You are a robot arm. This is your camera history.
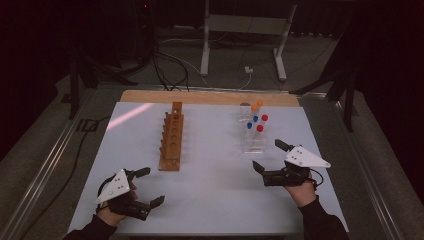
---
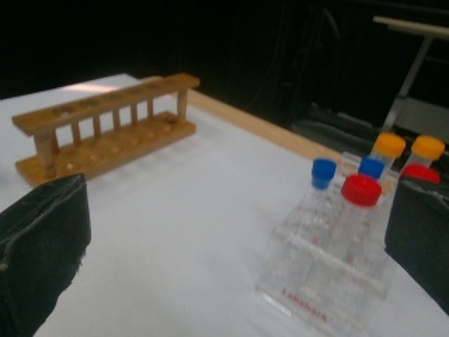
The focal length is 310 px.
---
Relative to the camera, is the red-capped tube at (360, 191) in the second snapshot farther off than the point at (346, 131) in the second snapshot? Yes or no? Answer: no
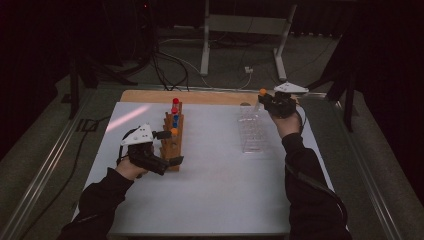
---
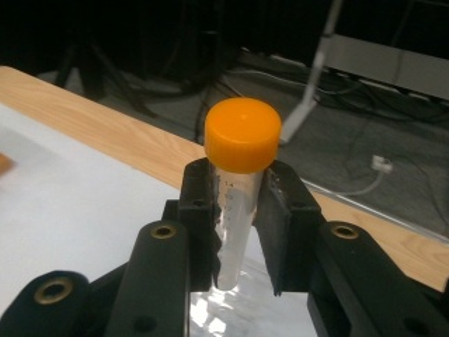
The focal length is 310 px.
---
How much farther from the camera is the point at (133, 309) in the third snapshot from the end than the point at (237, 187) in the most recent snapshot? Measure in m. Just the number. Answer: 0.15
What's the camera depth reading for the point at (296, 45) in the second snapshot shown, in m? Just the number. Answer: 1.61
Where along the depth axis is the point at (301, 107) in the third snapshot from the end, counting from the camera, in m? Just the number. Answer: 1.93
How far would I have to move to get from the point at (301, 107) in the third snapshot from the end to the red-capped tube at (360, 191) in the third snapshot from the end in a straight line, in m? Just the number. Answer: 1.84
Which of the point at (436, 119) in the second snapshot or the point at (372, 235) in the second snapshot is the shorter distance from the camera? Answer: point at (372, 235) in the second snapshot
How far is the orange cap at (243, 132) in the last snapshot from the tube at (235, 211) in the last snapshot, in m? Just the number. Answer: 0.03
